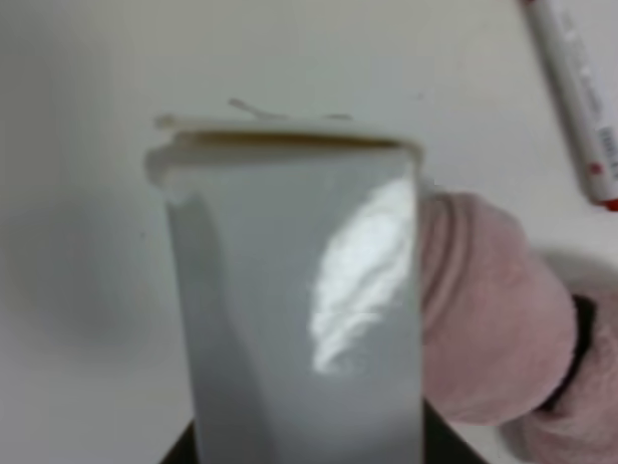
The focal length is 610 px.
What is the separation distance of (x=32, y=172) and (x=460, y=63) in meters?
0.202

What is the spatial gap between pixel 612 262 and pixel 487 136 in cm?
9.0

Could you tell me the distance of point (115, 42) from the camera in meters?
0.273

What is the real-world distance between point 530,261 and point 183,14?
0.181 m

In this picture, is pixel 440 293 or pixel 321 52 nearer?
pixel 440 293

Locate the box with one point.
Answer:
(295, 302)

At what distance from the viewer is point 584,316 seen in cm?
24.4

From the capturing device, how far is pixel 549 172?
294mm

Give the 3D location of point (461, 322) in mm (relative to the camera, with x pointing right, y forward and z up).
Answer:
(54, 216, -32)

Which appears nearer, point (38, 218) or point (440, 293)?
point (440, 293)

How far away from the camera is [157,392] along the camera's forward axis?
0.296 meters

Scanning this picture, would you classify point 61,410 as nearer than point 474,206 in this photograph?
No

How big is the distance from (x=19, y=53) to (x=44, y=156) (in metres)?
0.045

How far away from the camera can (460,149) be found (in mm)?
289

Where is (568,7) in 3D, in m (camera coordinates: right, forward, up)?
(0.117, 0.277, 0.101)

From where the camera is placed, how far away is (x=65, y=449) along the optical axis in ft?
0.973

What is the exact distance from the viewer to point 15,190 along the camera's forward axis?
0.914 ft

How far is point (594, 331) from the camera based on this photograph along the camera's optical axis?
0.237m
